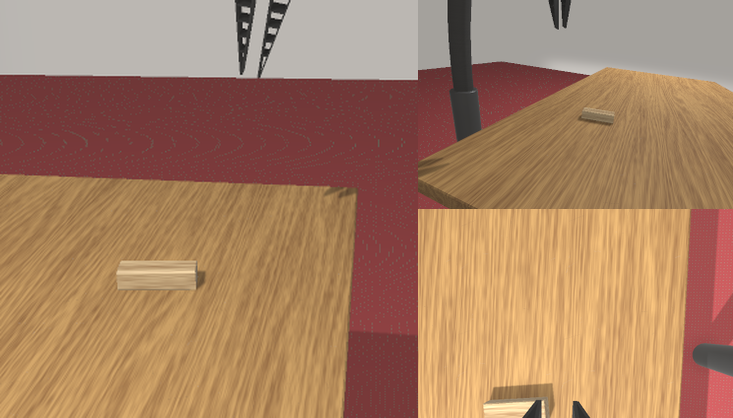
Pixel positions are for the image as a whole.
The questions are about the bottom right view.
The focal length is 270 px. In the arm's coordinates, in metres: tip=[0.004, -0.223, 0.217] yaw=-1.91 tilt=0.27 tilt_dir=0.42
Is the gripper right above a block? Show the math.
Block: at (512, 410)
Where the gripper would land: (589, 365)
Error right in the picture ≈ -0.112 m
Error up in the picture ≈ -0.071 m
Picture right, in the arm's axes = (cos(yaw), sin(yaw)) = (cos(-1.91), sin(-1.91)) = (-0.333, -0.943)
Picture up, in the arm's axes = (-sin(yaw), cos(yaw)) = (0.943, -0.333)
Move = error right × picture right + error up × picture up = -0.112 × (-0.333, -0.943) + (-0.071) × (0.943, -0.333) = (-0.030, 0.129) m
Goal = tip + move = (0.004, -0.223) + (-0.030, 0.129) = (-0.026, -0.094) m
Distance to move = √((-0.030)² + 0.129²) = 0.132 m
Lined up (within 0.02 m)? 0.132 ≥ 0.02, so no
